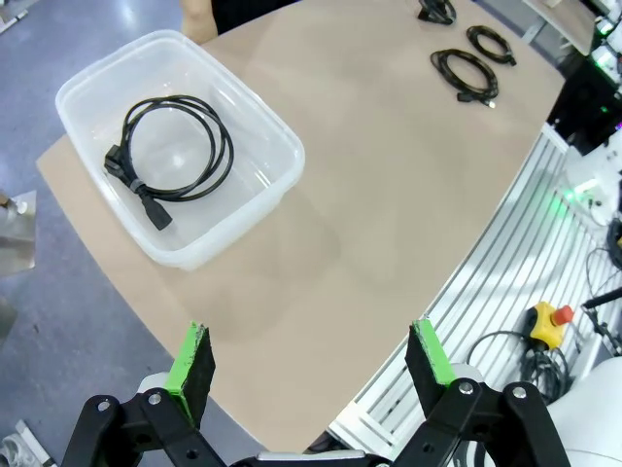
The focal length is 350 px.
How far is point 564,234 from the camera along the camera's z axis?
2.473 feet

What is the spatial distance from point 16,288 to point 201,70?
1.42 meters

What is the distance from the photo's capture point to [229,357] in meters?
0.41

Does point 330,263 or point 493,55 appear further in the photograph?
point 493,55

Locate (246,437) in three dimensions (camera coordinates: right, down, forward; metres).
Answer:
(-0.230, 0.718, 1.145)

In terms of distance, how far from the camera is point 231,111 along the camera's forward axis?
0.45 m

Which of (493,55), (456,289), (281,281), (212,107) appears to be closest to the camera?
(281,281)

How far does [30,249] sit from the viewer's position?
4.006 feet

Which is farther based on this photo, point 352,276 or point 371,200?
point 371,200

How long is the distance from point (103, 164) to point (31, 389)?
1.25 m

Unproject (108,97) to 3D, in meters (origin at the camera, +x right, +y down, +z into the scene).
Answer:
(-0.305, -0.217, 0.446)

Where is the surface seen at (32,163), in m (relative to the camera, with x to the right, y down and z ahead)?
(-1.385, -0.386, 1.353)

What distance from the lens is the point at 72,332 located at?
1156 mm

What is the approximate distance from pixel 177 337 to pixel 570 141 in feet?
7.92

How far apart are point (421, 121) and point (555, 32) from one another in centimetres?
361.7

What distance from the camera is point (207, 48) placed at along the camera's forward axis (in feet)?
1.89

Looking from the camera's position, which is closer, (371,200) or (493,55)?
(371,200)

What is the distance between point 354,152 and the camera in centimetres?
53.9

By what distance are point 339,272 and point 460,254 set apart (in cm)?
19.6

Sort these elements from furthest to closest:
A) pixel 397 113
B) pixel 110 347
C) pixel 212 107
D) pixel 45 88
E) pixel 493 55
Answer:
pixel 45 88, pixel 110 347, pixel 493 55, pixel 397 113, pixel 212 107

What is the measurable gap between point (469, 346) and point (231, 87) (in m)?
0.60

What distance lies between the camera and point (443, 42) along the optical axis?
703mm

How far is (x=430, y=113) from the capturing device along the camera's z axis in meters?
0.60
